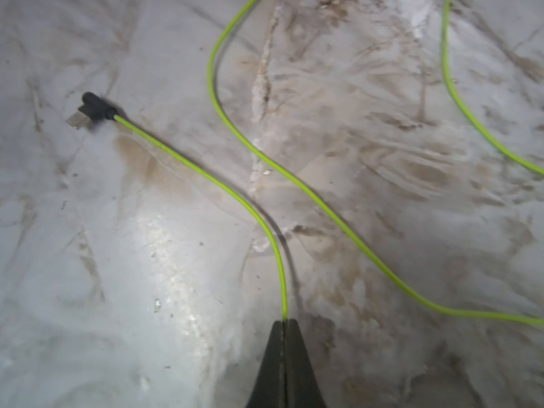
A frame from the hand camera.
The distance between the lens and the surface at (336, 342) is 11 cm.
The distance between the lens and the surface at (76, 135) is 13 cm.
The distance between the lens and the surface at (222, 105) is 13 cm.
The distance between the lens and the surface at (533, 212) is 12 cm.
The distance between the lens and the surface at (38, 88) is 14 cm.
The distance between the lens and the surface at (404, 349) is 11 cm.
